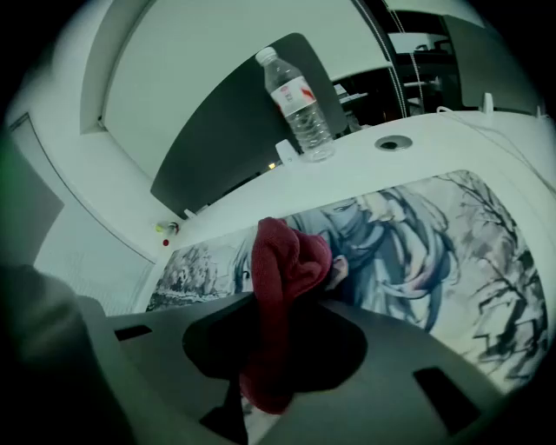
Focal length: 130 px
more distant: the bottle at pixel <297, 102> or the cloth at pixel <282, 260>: bottle
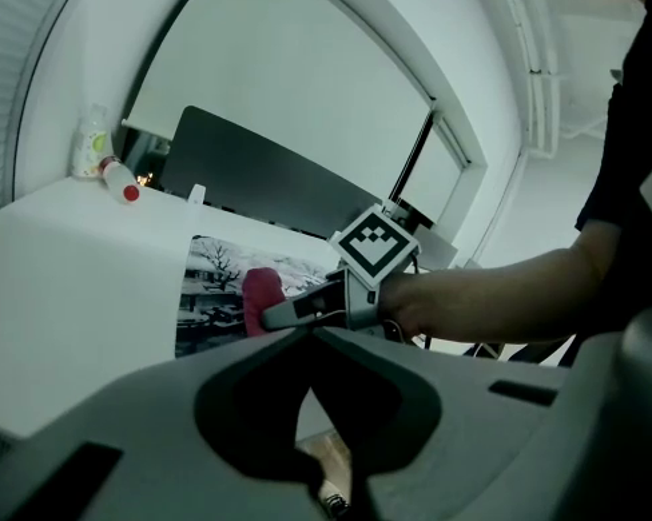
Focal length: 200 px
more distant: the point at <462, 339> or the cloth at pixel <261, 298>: cloth at pixel <261, 298>
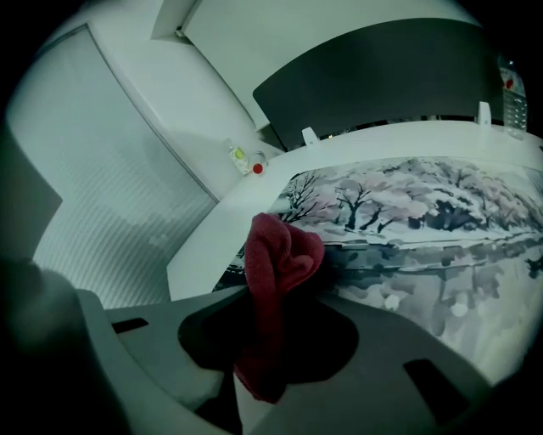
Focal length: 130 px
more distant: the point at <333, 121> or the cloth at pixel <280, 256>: point at <333, 121>
